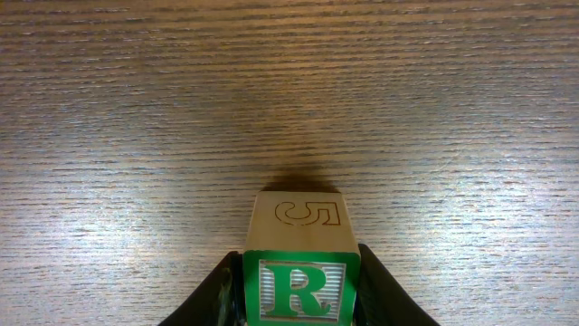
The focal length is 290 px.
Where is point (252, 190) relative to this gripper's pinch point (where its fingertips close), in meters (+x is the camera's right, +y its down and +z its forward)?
(-0.012, -0.024, 0.009)

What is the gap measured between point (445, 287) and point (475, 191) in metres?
0.044

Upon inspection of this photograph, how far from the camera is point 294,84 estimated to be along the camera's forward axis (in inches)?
3.55

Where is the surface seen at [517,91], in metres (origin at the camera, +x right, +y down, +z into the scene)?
(0.069, -0.022, 0.088)

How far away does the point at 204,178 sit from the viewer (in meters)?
0.103

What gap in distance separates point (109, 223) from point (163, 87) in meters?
0.058

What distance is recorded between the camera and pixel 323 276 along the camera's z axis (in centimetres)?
7.5

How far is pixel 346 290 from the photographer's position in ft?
0.253

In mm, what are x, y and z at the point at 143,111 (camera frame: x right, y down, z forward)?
(-47, -17, 95)

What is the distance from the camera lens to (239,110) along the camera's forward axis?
94mm

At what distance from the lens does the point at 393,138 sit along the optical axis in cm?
9.5

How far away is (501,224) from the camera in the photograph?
0.349 ft

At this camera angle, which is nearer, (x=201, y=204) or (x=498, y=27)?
(x=498, y=27)

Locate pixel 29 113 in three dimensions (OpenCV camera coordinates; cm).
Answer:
(-8.6, -1.7, 9.6)

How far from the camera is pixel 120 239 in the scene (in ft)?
0.375

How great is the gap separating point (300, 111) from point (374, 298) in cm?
5.6

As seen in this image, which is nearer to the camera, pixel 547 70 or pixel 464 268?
pixel 547 70

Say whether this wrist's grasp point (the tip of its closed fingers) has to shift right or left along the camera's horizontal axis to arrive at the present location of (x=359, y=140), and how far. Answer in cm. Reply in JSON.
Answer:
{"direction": "right", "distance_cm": 2.4}

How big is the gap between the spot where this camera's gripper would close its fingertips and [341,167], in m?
0.038

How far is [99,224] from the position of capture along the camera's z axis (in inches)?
4.40

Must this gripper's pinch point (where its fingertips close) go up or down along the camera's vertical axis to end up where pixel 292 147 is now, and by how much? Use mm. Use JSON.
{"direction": "up", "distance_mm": 39}

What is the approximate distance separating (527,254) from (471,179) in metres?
0.042

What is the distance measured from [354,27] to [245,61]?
33 mm
